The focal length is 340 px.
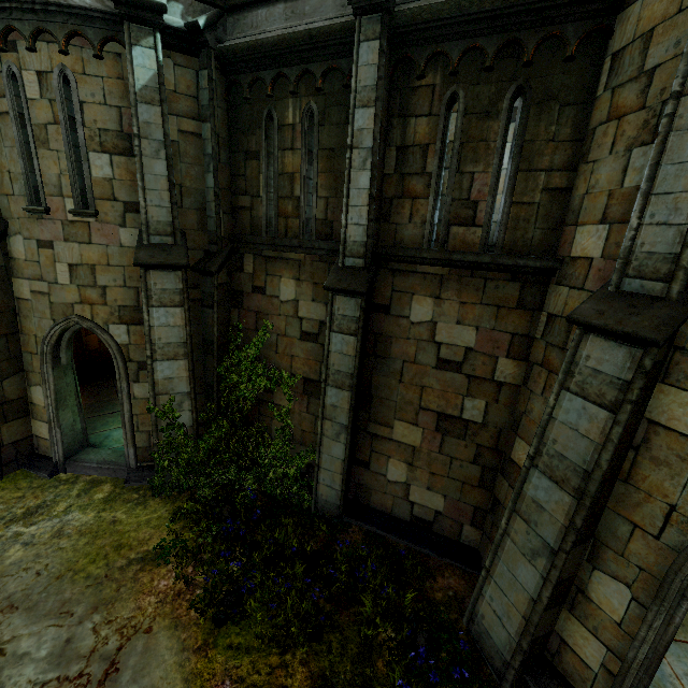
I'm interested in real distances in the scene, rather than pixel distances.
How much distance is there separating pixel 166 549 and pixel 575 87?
33.9ft

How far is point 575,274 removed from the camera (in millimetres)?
5102

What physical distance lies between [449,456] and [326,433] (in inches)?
101

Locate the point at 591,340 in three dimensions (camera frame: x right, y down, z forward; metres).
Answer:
(3.02, -0.05, 4.20)

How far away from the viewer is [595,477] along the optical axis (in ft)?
13.1

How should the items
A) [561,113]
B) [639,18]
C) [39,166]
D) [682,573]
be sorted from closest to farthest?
[682,573] < [639,18] < [561,113] < [39,166]

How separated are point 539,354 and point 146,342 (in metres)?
7.69

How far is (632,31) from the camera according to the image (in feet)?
14.1

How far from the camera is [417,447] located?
7070mm

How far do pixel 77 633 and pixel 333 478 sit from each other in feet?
15.4

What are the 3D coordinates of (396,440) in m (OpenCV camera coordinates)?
(1.10, 2.03, 7.25)

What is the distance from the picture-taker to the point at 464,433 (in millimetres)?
6613

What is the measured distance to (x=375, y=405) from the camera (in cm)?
732

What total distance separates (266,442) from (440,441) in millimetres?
4091

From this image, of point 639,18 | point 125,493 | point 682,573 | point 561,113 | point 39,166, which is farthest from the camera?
point 125,493

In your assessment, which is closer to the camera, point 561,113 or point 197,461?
point 561,113

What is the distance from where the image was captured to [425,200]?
6191 mm

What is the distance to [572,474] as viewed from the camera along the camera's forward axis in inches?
169

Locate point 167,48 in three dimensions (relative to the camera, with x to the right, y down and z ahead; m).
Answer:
(-3.42, -5.70, 6.65)

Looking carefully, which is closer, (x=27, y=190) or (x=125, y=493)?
(x=27, y=190)

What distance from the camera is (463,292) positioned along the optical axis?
6215 millimetres

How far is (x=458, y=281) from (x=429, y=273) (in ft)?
1.78

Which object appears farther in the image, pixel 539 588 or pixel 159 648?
pixel 159 648
